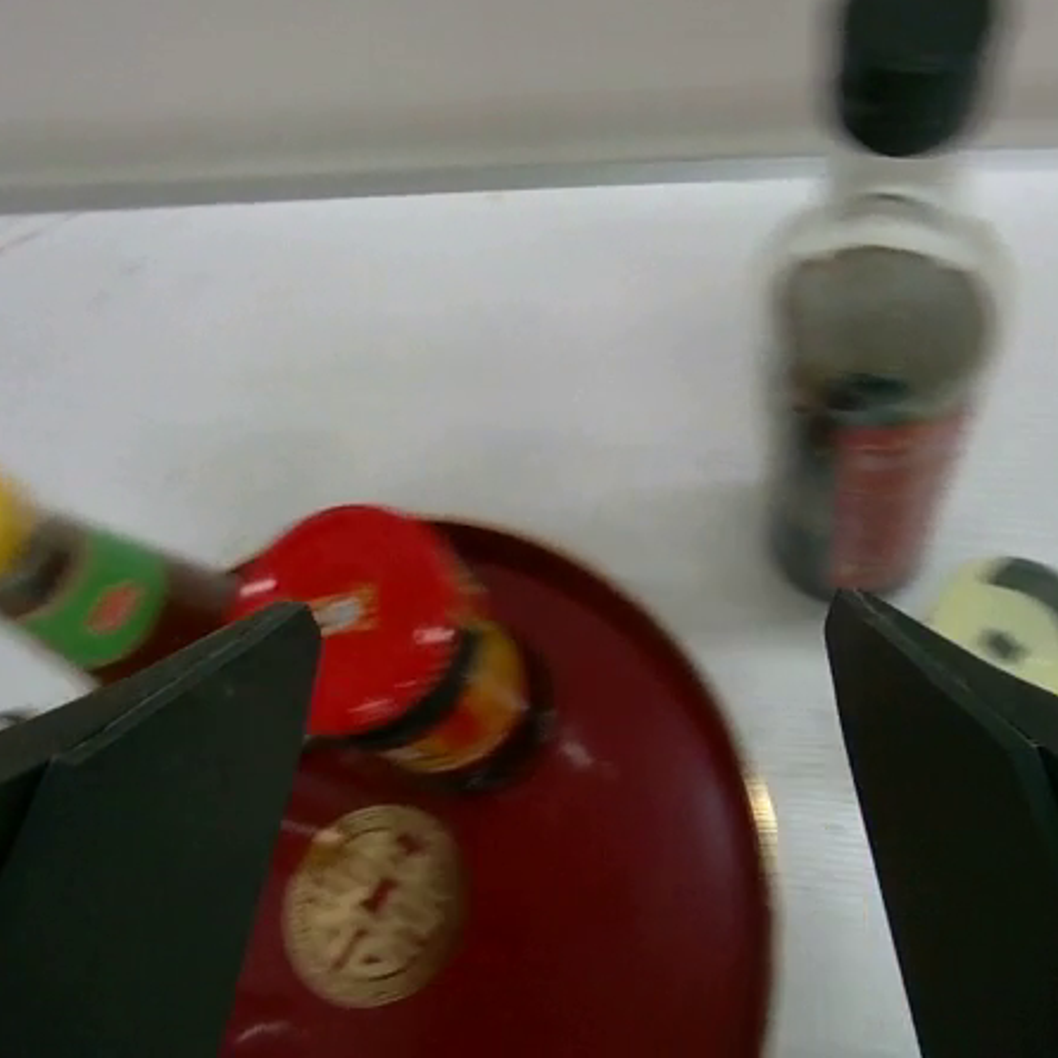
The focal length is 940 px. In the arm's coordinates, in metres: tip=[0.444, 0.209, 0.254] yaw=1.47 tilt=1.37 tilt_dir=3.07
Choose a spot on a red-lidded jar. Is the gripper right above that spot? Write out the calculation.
Red-lidded jar: at (424, 683)
Where the gripper would land: (704, 834)
Gap right in the picture ≈ -0.062 m
Gap up in the picture ≈ 0.022 m
Picture right, in the arm's axes = (cos(yaw), sin(yaw)) = (cos(1.47), sin(1.47)) = (0.101, 0.995)
Picture up, in the arm's axes = (-sin(yaw), cos(yaw)) = (-0.995, 0.101)
Move = gap right * picture right + gap up * picture up = -0.062 * (0.101, 0.995) + 0.022 * (-0.995, 0.101) = (-0.028, -0.059) m
Target = tip + move = (0.444, 0.209) + (-0.028, -0.059) = (0.416, 0.150) m
Distance to move = sqrt((-0.028)^2 + (-0.059)^2) = 0.065 m
Lined up (within 0.02 m)? 0.065 >= 0.02, so no
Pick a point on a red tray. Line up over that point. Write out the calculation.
Red tray: at (583, 914)
Where the gripper would land: (704, 834)
Gap right in the picture ≈ -0.046 m
Gap up in the picture ≈ -0.026 m
Picture right, in the arm's axes = (cos(yaw), sin(yaw)) = (cos(1.47), sin(1.47)) = (0.101, 0.995)
Picture up, in the arm's axes = (-sin(yaw), cos(yaw)) = (-0.995, 0.101)
Move = gap right * picture right + gap up * picture up = -0.046 * (0.101, 0.995) + (-0.026) * (-0.995, 0.101) = (0.021, -0.048) m
Target = tip + move = (0.444, 0.209) + (0.021, -0.048) = (0.465, 0.161) m
Distance to move = sqrt(0.021^2 + (-0.048)^2) = 0.052 m
Lined up to begin with (within 0.02 m)? 0.052 >= 0.02, so no
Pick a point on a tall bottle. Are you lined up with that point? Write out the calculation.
Tall bottle: at (112, 605)
Where the gripper would land: (704, 834)
Gap right in the picture ≈ -0.150 m
Gap up in the picture ≈ 0.046 m
Picture right, in the arm's axes = (cos(yaw), sin(yaw)) = (cos(1.47), sin(1.47)) = (0.101, 0.995)
Picture up, in the arm's axes = (-sin(yaw), cos(yaw)) = (-0.995, 0.101)
Move = gap right * picture right + gap up * picture up = -0.150 * (0.101, 0.995) + 0.046 * (-0.995, 0.101) = (-0.061, -0.145) m
Target = tip + move = (0.444, 0.209) + (-0.061, -0.145) = (0.383, 0.064) m
Distance to move = sqrt((-0.061)^2 + (-0.145)^2) = 0.157 m
Lined up (within 0.02 m)? 0.157 >= 0.02, so no
